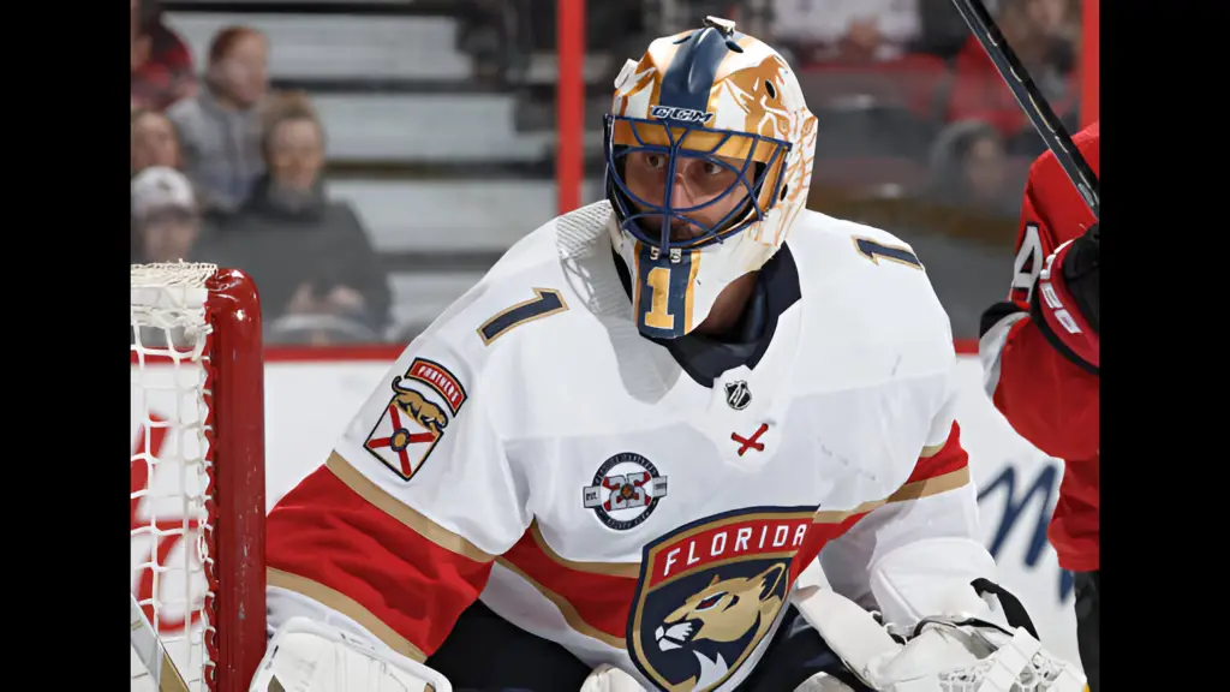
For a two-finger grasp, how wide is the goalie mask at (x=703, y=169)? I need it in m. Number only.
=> 0.24
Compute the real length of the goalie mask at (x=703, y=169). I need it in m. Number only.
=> 0.38
